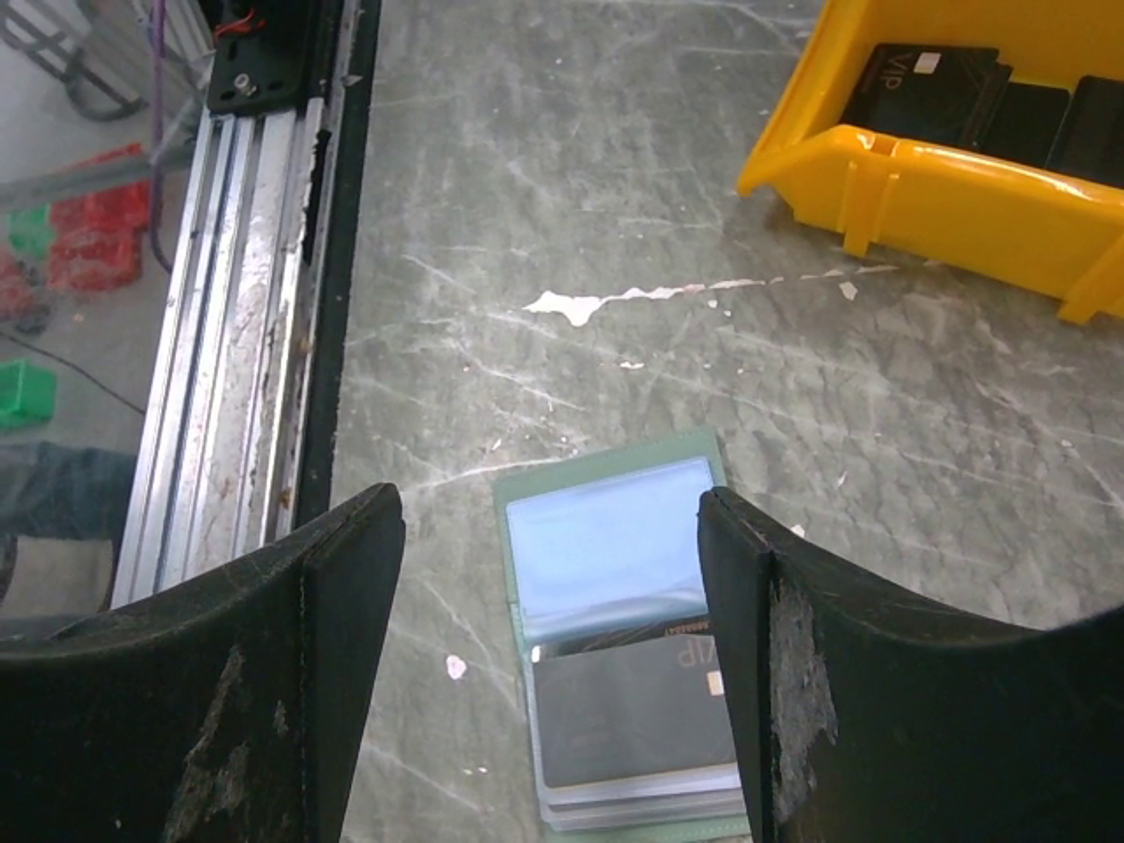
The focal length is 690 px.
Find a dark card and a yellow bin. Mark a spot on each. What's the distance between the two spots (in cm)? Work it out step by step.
Dark card: at (919, 92), depth ~ 31.0 cm
Yellow bin: at (1037, 229), depth ~ 24.0 cm
Difference in the image plane ~ 8.1 cm
Depth difference = 31.0 - 24.0 = 7.0 cm
Straight-line distance = sqrt(difference in the image plane**2 + depth difference**2) = sqrt(8.1**2 + 7.0**2) = 10.7 cm
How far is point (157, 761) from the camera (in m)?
0.062
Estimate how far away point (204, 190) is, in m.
0.426
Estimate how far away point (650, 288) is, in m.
0.333
